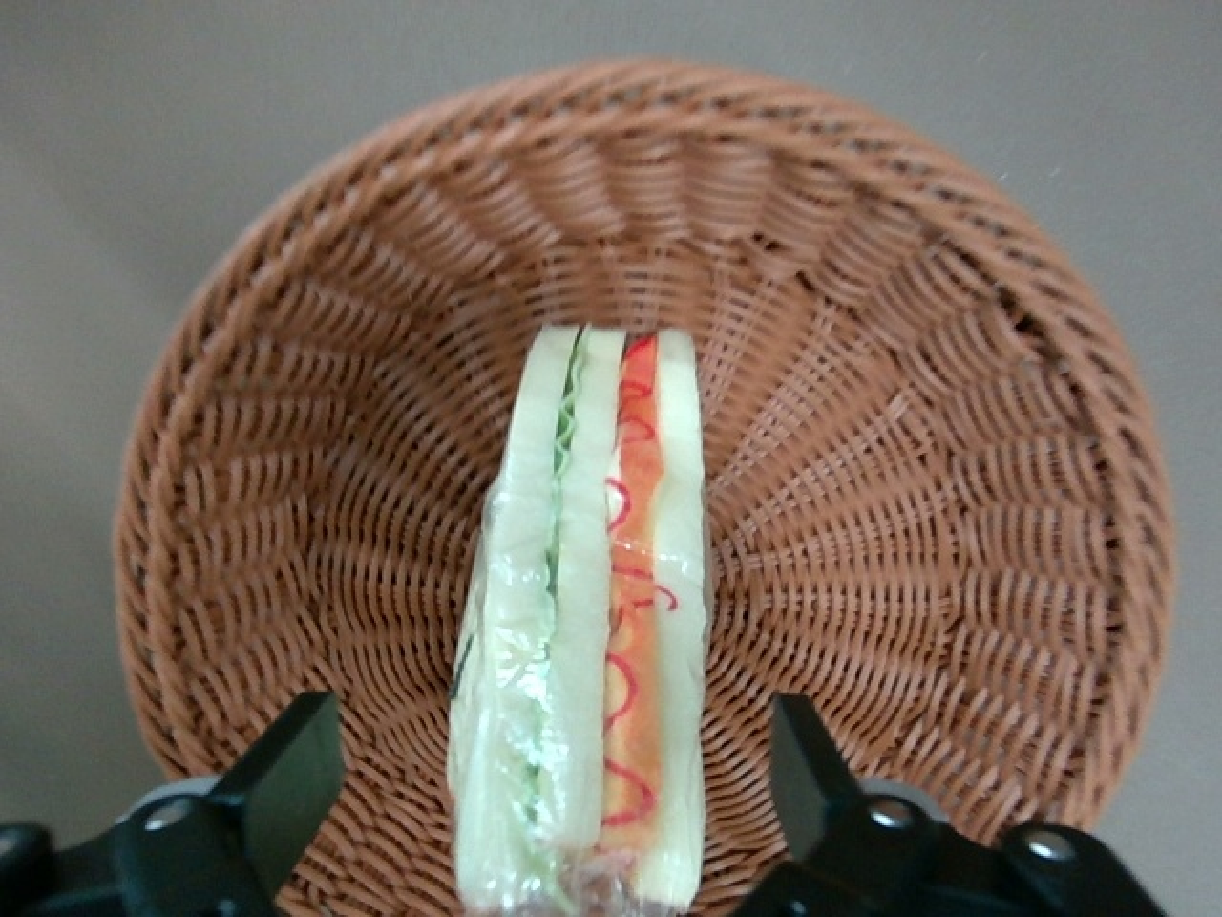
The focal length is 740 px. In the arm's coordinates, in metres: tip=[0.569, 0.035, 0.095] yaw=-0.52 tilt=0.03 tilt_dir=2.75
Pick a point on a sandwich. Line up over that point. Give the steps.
Sandwich: pixel (583, 631)
Going straight down, the gripper lands at: (561, 705)
Gap right in the picture ≈ 0.005 m
Gap up in the picture ≈ 0.017 m
Picture right, in the arm's axes = (cos(yaw), sin(yaw)) = (cos(-0.52), sin(-0.52)) = (0.868, -0.497)
Picture up, in the arm's axes = (-sin(yaw), cos(yaw)) = (0.497, 0.868)
Move = gap right × picture right + gap up × picture up = 0.005 × (0.868, -0.497) + 0.017 × (0.497, 0.868) = (0.013, 0.012) m
New position = tip + move = (0.569, 0.035) + (0.013, 0.012) = (0.582, 0.047) m
Distance to move = √(0.013² + 0.012²) = 0.018 m
Lined up before the move (within 0.02 m)? 0.018 < 0.02, so yes
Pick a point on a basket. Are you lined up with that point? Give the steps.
Basket: pixel (917, 480)
Going straight down, the gripper lands at: (561, 705)
Gap right in the picture ≈ 0.109 m
Gap up in the picture ≈ 0.033 m
Picture right, in the arm's axes = (cos(yaw), sin(yaw)) = (cos(-0.52), sin(-0.52)) = (0.868, -0.497)
Picture up, in the arm's axes = (-sin(yaw), cos(yaw)) = (0.497, 0.868)
Move = gap right × picture right + gap up × picture up = 0.109 × (0.868, -0.497) + 0.033 × (0.497, 0.868) = (0.111, -0.026) m
New position = tip + move = (0.569, 0.035) + (0.111, -0.026) = (0.680, 0.009) m
Distance to move = √(0.111² + (-0.026)²) = 0.114 m
Lined up (within 0.02 m)? 0.114 ≥ 0.02, so no
